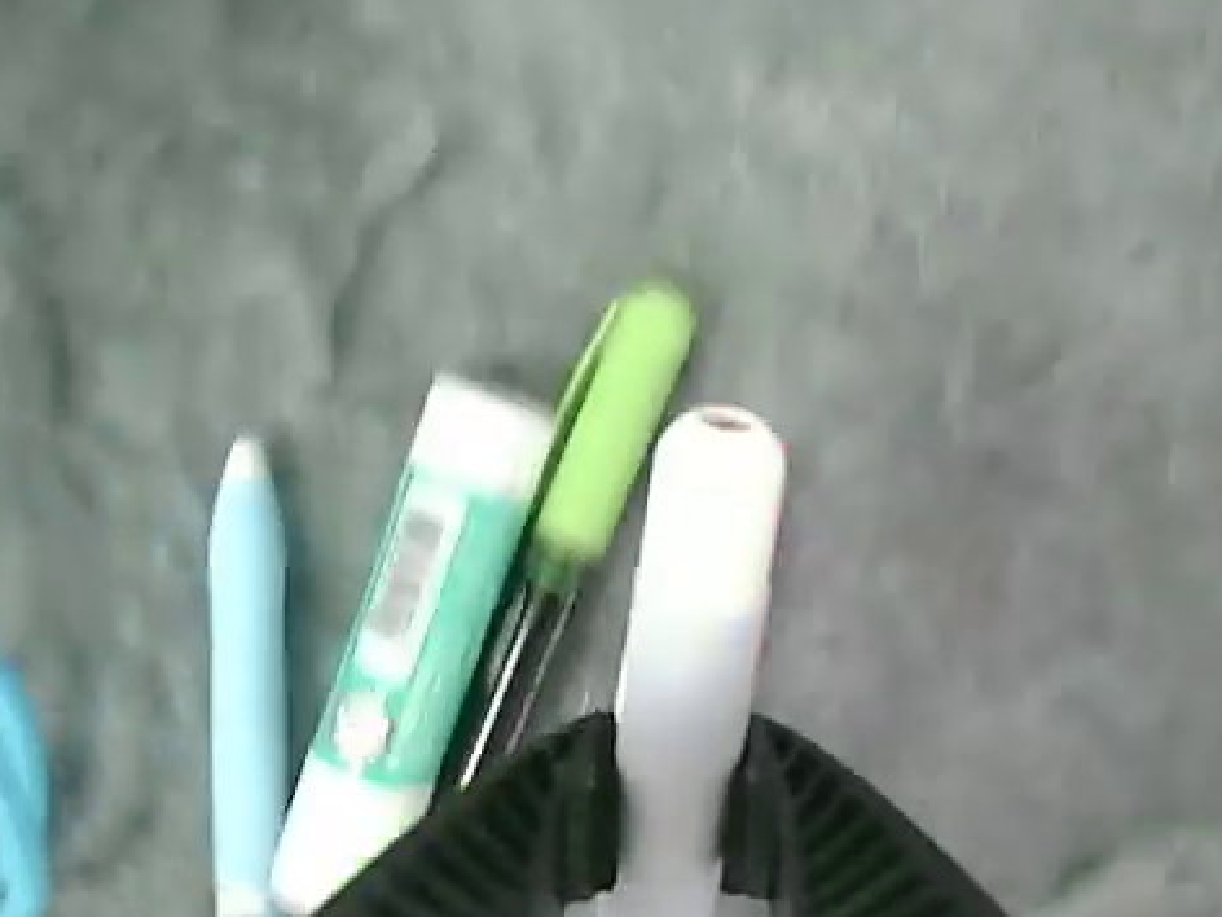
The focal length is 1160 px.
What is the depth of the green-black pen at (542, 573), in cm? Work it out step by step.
Real span ≈ 8.2 cm
Opposite edges: (458, 777), (662, 287)
Apparent span = √((662 - 458)² + (777 - 287)²) = 531 px
Distance from the camera = focal length × real span / apparent span = 1160 × 8.2 / 531 = 17.9 cm
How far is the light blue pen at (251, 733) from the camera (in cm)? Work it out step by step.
Real span ≈ 1.1 cm
Opposite edges: (209, 732), (284, 735)
Apparent span = √((284 - 209)² + (735 - 732)²) = 75 px
Distance from the camera = focal length × real span / apparent span = 1160 × 1.1 / 75 = 17.0 cm
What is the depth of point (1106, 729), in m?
0.202
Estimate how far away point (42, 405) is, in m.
0.180
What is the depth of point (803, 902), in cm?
10.4
